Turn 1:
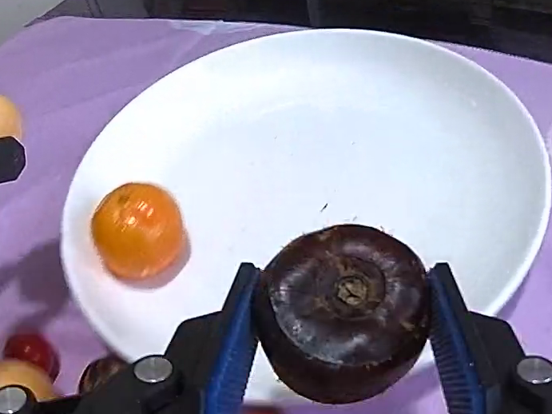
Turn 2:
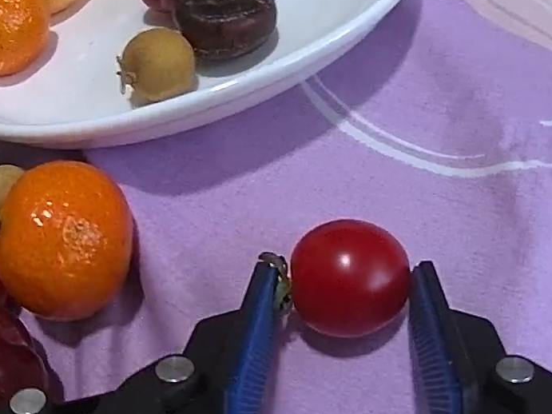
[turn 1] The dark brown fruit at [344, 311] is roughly 4.1 centimetres across.
